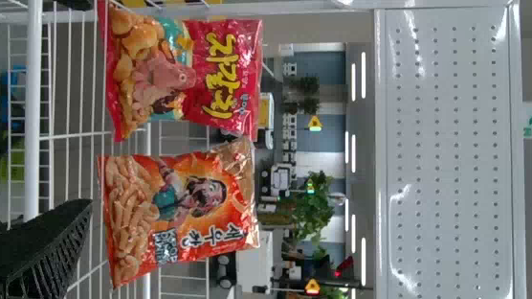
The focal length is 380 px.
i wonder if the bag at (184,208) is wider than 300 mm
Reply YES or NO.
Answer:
NO
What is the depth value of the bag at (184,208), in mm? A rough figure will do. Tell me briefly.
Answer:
Roughly 485 mm from the viewpoint.
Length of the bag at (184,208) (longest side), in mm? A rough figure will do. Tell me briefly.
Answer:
Looks like 204 mm.
